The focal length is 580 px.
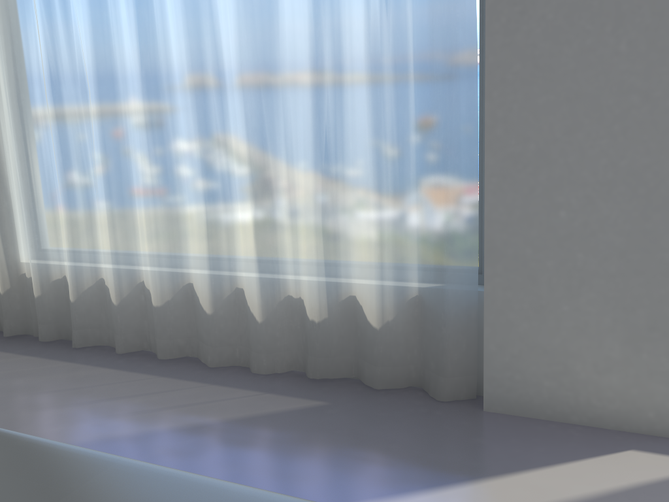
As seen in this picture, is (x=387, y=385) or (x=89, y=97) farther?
(x=89, y=97)

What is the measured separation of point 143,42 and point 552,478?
271 cm

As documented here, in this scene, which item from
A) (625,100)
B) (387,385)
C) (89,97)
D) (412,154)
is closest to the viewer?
(625,100)

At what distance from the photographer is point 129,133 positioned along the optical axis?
3166 millimetres

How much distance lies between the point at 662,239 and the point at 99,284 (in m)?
2.95

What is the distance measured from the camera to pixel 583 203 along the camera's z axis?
2.21 meters

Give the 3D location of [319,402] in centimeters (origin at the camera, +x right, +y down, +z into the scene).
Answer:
(-7, 70, 269)

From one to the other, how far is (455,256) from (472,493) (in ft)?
3.17

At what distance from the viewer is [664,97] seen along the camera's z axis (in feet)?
6.71

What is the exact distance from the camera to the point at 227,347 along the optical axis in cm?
313

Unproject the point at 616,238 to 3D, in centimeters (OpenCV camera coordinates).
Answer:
(107, -5, 219)

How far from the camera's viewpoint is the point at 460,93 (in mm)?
2380

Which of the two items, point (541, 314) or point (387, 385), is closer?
point (541, 314)

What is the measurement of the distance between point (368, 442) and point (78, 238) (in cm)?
215

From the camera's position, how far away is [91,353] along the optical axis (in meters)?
3.48

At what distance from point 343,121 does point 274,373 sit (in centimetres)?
134

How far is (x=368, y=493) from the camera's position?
197 cm

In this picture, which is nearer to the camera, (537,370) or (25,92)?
(537,370)

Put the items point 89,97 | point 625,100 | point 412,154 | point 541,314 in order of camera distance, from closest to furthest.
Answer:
point 625,100 < point 541,314 < point 412,154 < point 89,97

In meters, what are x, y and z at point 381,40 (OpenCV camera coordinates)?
(0.20, -0.90, 2.47)

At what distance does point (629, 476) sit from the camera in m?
2.00

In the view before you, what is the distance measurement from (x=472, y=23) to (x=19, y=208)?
2907mm

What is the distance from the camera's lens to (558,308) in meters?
2.32
